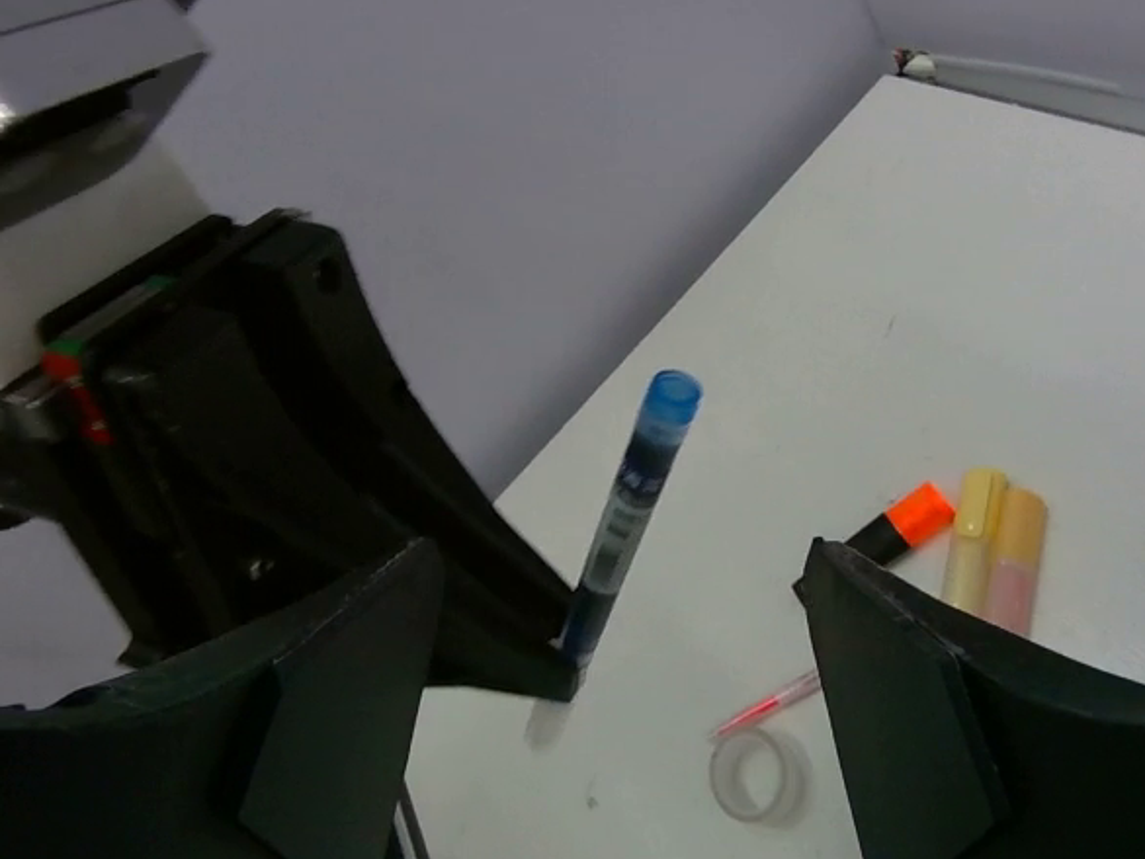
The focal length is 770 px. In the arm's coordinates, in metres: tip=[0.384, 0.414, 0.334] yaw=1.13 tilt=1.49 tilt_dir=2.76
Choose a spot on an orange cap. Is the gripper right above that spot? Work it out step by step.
Orange cap: at (923, 512)
Where the gripper would land: (619, 557)
Offset right in the image: about 0.003 m
Offset up in the image: about 0.161 m
Image right, in the arm's axes = (cos(yaw), sin(yaw)) = (cos(1.13), sin(1.13)) = (0.427, 0.904)
Image up, in the arm's axes = (-sin(yaw), cos(yaw)) = (-0.904, 0.427)
Move = offset right * image right + offset up * image up = 0.003 * (0.427, 0.904) + 0.161 * (-0.904, 0.427) = (-0.144, 0.071) m
Goal = tip + move = (0.384, 0.414) + (-0.144, 0.071) = (0.240, 0.485) m
Length of the move = sqrt((-0.144)^2 + 0.071^2) = 0.161 m
Lined up (within 0.02 m)? 0.161 >= 0.02, so no
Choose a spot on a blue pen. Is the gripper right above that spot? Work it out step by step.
Blue pen: at (671, 403)
Where the gripper would land: (619, 557)
Offset right in the image: about 0.026 m
Offset up in the image: about 0.012 m
Image right, in the arm's axes = (cos(yaw), sin(yaw)) = (cos(1.13), sin(1.13)) = (0.427, 0.904)
Image up, in the arm's axes = (-sin(yaw), cos(yaw)) = (-0.904, 0.427)
Move = offset right * image right + offset up * image up = 0.026 * (0.427, 0.904) + 0.012 * (-0.904, 0.427) = (0.000, 0.029) m
Goal = tip + move = (0.384, 0.414) + (0.000, 0.029) = (0.384, 0.443) m
Length of the move = sqrt(0.000^2 + 0.029^2) = 0.029 m
Lined up (within 0.02 m)? 0.029 >= 0.02, so no
